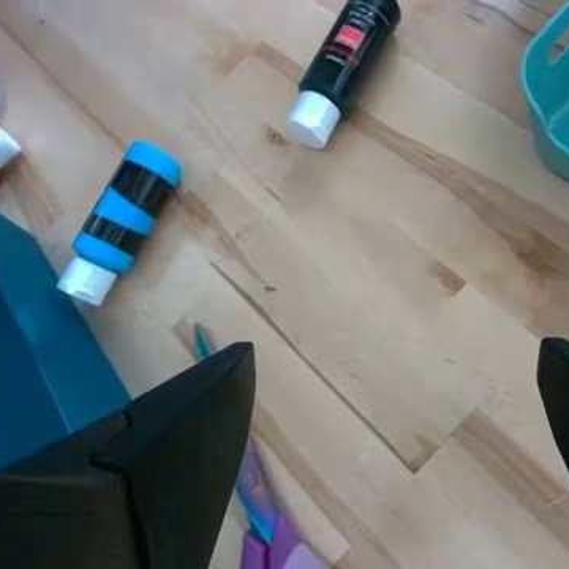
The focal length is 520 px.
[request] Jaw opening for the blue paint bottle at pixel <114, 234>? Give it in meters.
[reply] 0.032
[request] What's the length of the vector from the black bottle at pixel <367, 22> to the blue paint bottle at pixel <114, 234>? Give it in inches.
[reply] 7.6
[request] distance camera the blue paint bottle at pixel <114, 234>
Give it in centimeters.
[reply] 29.9
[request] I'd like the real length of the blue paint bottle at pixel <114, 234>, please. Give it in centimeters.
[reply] 9.9
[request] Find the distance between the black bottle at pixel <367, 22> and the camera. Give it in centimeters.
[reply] 29.9
